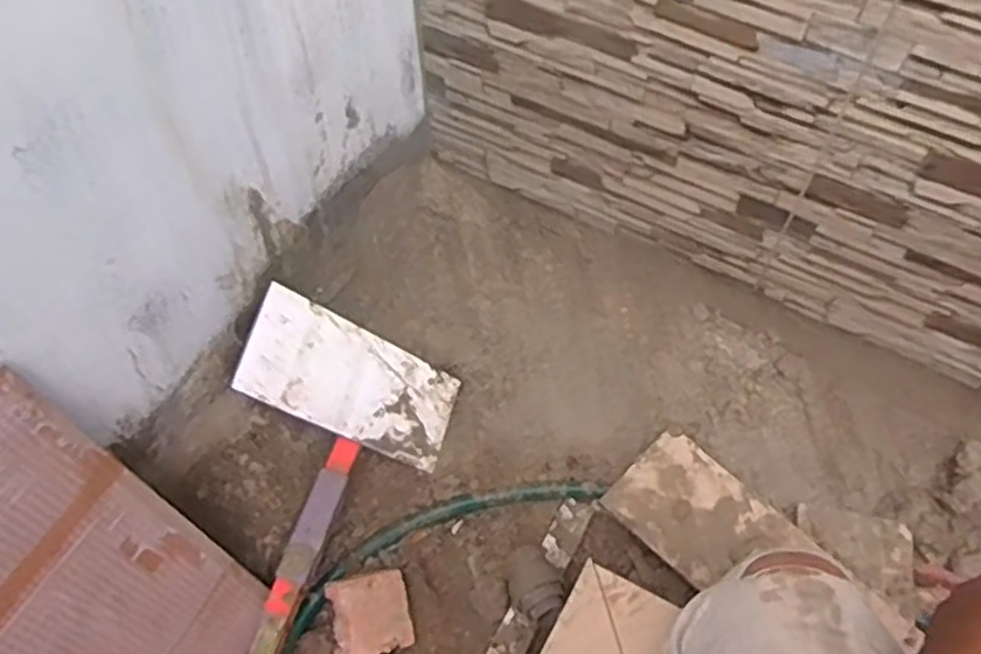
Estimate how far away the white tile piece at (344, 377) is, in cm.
82.4
